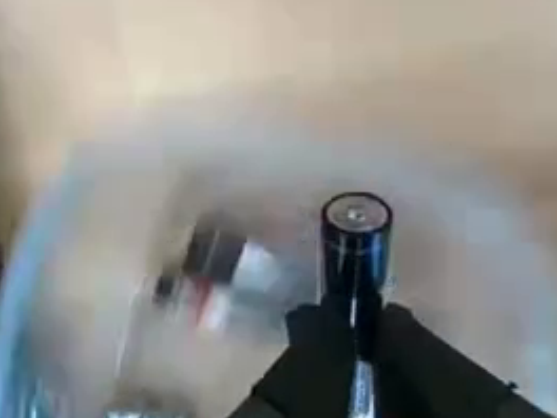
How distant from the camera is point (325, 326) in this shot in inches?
3.76

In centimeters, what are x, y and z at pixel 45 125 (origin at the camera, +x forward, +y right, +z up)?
(15.5, -5.2, 1.9)

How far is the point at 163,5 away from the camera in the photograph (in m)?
0.148

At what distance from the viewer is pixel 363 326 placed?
97mm

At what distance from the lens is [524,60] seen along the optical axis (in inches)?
5.54

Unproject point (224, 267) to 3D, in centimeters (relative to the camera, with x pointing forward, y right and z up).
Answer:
(15.5, -1.2, -1.3)

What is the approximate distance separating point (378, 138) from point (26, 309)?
9.1 centimetres

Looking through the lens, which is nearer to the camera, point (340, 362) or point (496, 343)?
point (340, 362)

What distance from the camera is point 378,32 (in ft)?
0.471

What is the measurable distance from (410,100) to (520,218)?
3.4 cm

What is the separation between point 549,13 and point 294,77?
0.054m

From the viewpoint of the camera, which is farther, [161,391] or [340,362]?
[161,391]

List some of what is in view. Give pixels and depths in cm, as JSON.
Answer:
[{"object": "battery", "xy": [355, 245], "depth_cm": 9.5}]

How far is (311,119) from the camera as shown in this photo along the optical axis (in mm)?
147

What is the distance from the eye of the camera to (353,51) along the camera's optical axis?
14.5 cm

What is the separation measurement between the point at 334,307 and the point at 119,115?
7.6cm

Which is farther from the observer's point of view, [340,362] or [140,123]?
[140,123]

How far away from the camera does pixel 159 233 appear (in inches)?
6.11
